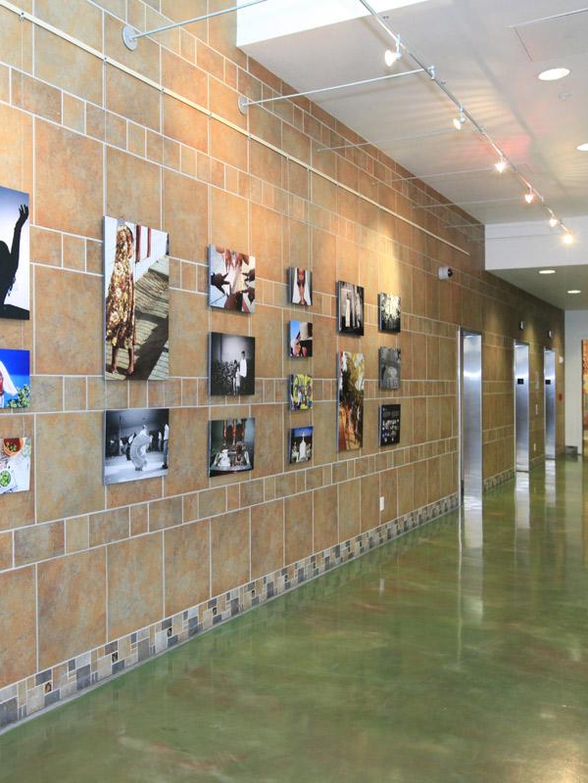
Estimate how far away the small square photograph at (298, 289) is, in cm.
668.6
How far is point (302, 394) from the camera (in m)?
6.668
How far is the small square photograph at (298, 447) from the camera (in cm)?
669.1
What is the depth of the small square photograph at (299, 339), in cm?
665.2
